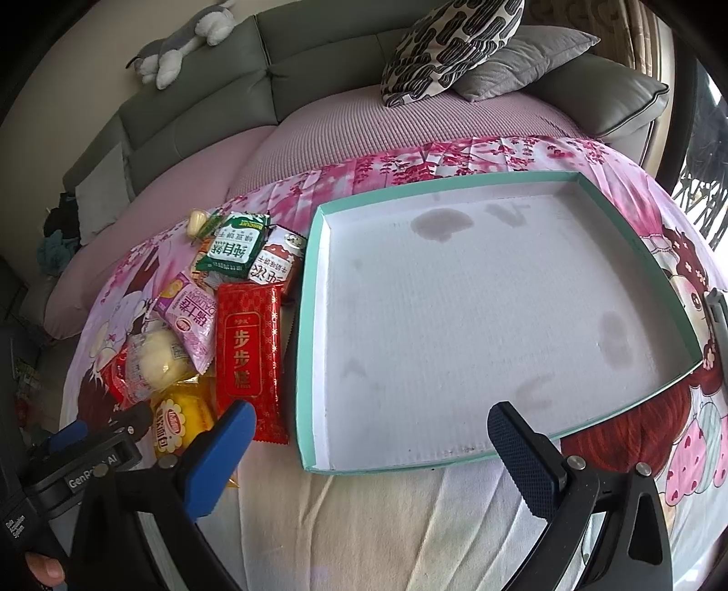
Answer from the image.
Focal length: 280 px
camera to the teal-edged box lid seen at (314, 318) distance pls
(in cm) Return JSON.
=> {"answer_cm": 20.8}
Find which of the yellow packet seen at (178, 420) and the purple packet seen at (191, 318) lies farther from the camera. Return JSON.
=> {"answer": "purple packet"}
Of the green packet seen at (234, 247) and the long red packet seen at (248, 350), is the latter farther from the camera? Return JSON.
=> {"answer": false}
